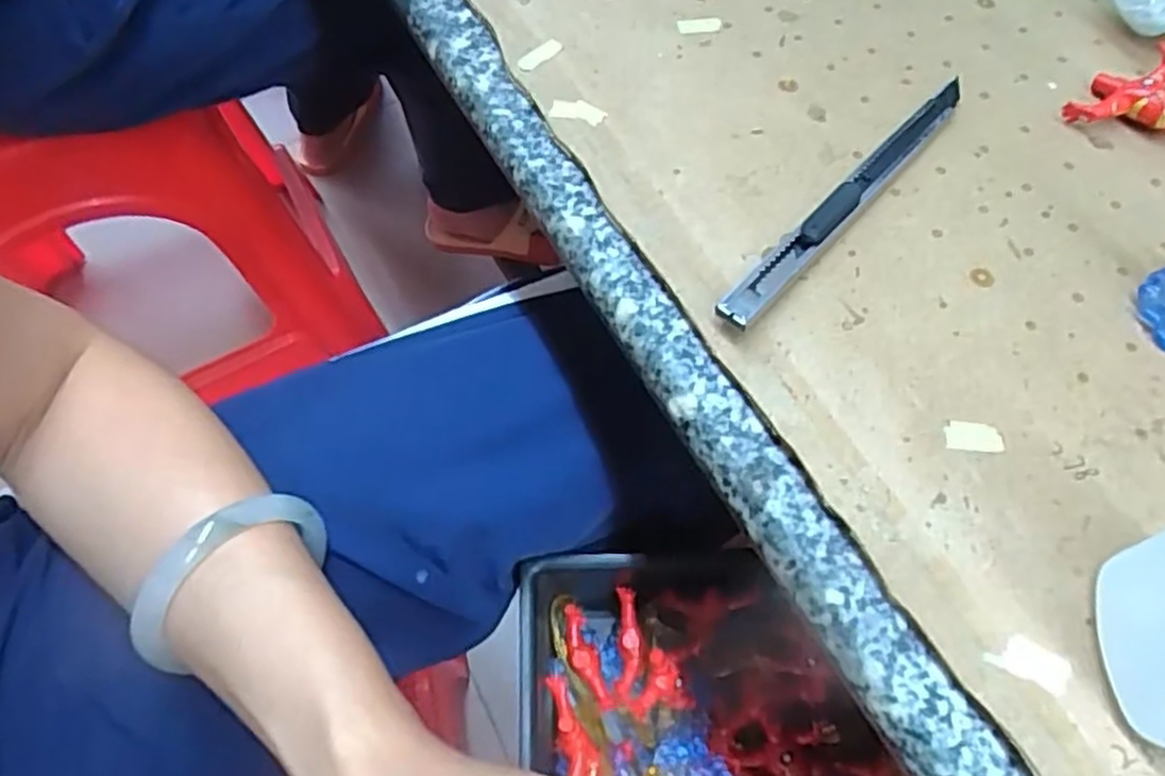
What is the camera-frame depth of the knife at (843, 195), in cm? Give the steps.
Edge pixels: (960, 85), (725, 321)
Physical size across the view ≈ 10.9 cm
Size in the image = sqrt((960 - 725)^2 + (321 - 85)^2) = 333 px
Focal length ≈ 780 px
Distance from the camera = focal length * physical size / size in the image = 780 * 10.9 / 333 = 25.5 cm
